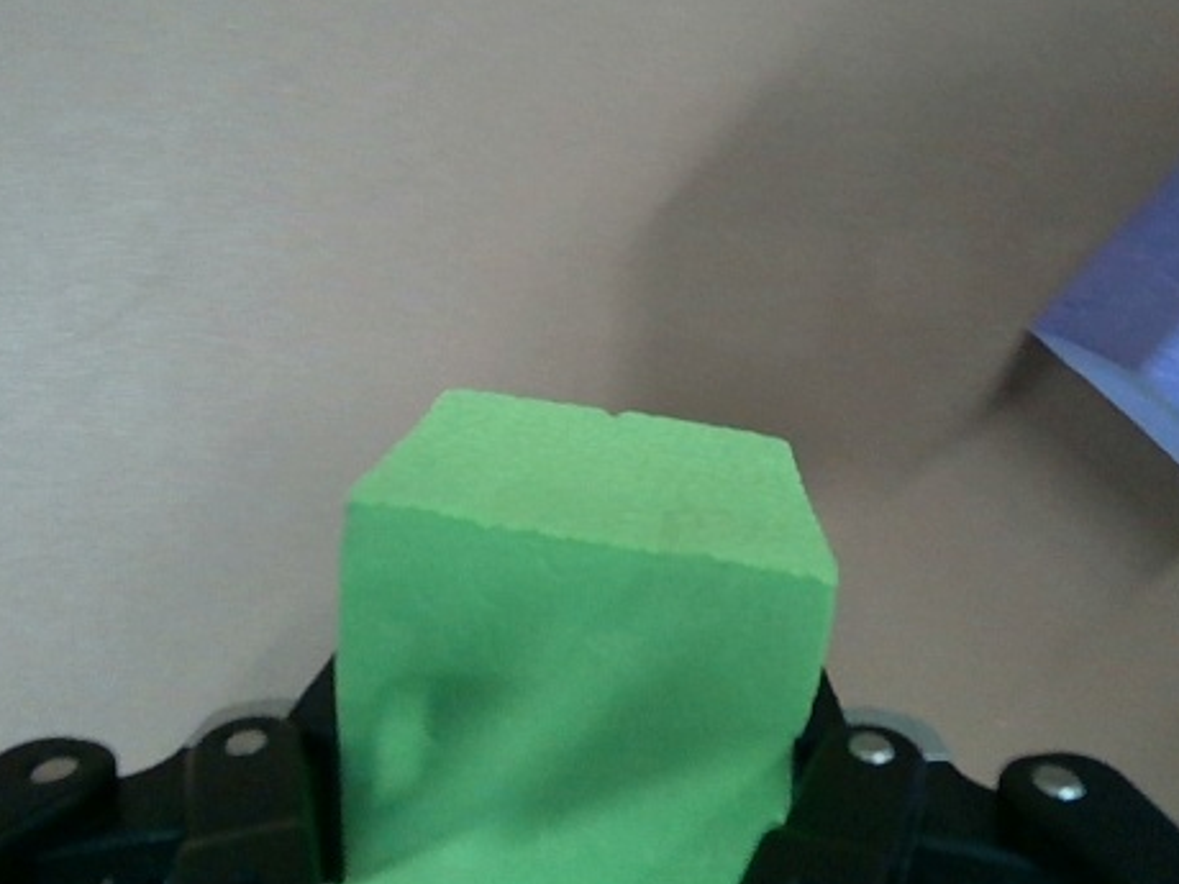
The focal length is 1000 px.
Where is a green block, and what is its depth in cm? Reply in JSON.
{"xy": [590, 593], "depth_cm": 11.8}
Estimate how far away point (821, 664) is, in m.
0.121
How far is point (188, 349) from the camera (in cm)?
22.0
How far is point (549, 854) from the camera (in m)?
0.123
